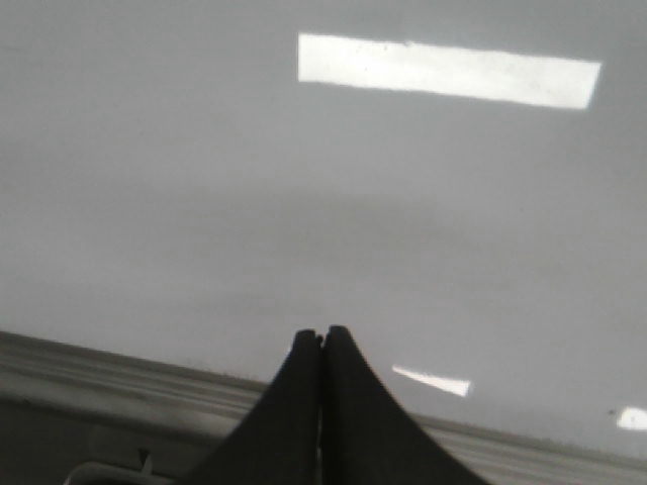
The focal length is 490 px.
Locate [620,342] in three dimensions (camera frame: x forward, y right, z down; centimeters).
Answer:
(15.7, 9.2, 3.5)

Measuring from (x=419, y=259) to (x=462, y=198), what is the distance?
2.5 centimetres

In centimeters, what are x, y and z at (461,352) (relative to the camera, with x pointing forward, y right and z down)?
(15.8, 4.3, 3.8)

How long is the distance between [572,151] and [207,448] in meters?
0.160

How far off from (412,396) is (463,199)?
6.6 centimetres

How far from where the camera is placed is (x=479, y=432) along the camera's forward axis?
5.97 inches

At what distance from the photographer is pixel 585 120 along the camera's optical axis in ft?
0.544

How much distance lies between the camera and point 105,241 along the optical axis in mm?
165

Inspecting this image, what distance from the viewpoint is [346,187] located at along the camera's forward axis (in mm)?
165

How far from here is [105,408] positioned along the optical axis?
0.157 metres

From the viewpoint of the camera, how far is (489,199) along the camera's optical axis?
0.164m

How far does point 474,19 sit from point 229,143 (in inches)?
3.67

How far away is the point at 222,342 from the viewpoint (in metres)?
0.161

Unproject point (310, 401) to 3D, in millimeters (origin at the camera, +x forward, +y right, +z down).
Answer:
(83, -3, 28)

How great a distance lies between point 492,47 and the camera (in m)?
0.169

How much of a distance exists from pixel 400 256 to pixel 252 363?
0.059 meters

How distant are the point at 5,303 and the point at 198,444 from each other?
0.259 ft

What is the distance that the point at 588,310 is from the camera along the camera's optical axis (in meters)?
0.159
